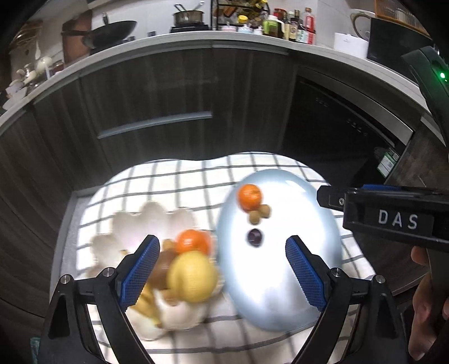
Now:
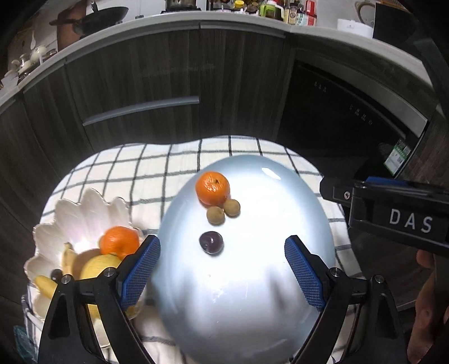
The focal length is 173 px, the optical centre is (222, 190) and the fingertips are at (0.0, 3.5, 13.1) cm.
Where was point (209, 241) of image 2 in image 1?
[254, 236]
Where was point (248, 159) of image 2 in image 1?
[274, 173]
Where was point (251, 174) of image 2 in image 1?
[278, 185]
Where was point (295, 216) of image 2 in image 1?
[315, 218]
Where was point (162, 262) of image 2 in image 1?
[221, 255]
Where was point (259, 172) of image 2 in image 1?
[284, 183]
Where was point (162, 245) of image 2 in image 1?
[220, 242]
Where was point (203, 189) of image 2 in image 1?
[244, 198]
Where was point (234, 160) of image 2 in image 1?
[263, 174]
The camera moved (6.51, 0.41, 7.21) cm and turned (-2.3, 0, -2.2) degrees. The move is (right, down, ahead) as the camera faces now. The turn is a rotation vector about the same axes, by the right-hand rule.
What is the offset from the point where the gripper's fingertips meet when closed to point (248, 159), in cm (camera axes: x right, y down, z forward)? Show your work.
Same point in image 1: (274, 173)
Lens distortion: too large to triangulate
Depth ≈ 29.0 cm
Right of the camera = (x - centre x) * depth / focal length = (248 - 222) * 29.0 / 173 = 4.4 cm
Down from the camera = (y - centre y) * depth / focal length = (159 - 190) * 29.0 / 173 = -5.2 cm
Offset = (right, down, depth) - fingertips = (4.4, -5.2, 29.0) - (0.0, 3.5, 13.1) = (4.4, -8.7, 15.9) cm
Between the fingers? no
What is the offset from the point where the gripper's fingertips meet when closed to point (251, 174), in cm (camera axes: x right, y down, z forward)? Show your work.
Same point in image 1: (278, 185)
Lens distortion: too large to triangulate
Depth ≈ 28.6 cm
Right of the camera = (x - centre x) * depth / focal length = (251 - 222) * 28.6 / 173 = 4.8 cm
Down from the camera = (y - centre y) * depth / focal length = (174 - 190) * 28.6 / 173 = -2.6 cm
Offset = (right, down, depth) - fingertips = (4.8, -2.6, 28.6) - (0.0, 3.5, 13.1) = (4.8, -6.1, 15.5) cm
Between the fingers? no
